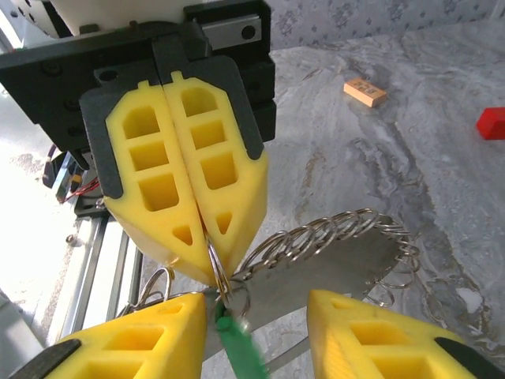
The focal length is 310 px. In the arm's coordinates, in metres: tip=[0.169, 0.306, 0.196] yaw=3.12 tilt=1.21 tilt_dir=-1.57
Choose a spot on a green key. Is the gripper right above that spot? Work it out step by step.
Green key: at (239, 351)
Spot straight below the gripper: below the picture
Error right in the picture ≈ -0.007 m
Error up in the picture ≈ -0.007 m, after correcting for the viewing angle (in raw pixels, the point is above the landing spot)
Picture right, in the arm's axes = (cos(yaw), sin(yaw)) = (cos(3.12), sin(3.12)) = (-1.000, 0.022)
Picture up, in the arm's axes = (-sin(yaw), cos(yaw)) = (-0.022, -1.000)
Move = error right × picture right + error up × picture up = -0.007 × (-1.000, 0.022) + (-0.007) × (-0.022, -1.000) = (0.007, 0.007) m
Goal = tip + move = (0.169, 0.306) + (0.007, 0.007) = (0.176, 0.313) m
Length of the move = √(0.007² + 0.007²) = 0.010 m
Lined up (within 0.02 m)? 0.010 < 0.02, so yes
